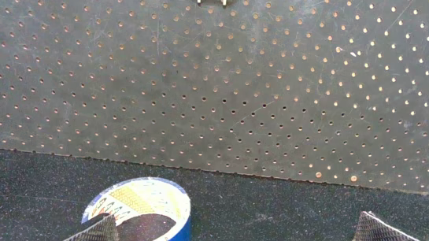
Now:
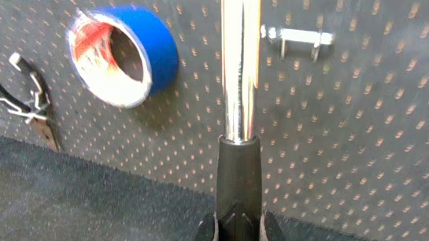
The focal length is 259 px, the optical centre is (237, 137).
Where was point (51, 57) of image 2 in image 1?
out of view
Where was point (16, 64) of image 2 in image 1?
out of view
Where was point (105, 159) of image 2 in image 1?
out of view
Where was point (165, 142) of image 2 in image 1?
[84, 103]
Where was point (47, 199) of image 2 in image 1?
out of view
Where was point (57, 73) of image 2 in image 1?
out of view
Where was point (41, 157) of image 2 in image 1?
out of view
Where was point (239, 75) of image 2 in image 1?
moved
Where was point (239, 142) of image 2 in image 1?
moved
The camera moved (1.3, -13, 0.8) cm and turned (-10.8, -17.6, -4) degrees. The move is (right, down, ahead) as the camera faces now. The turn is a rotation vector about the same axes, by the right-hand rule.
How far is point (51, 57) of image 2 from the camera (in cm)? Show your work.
In image 1: out of view, so can't triangulate
Depth ≈ 34.2 cm
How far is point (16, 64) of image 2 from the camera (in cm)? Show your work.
In image 1: out of view, so can't triangulate
Depth ≈ 34.7 cm
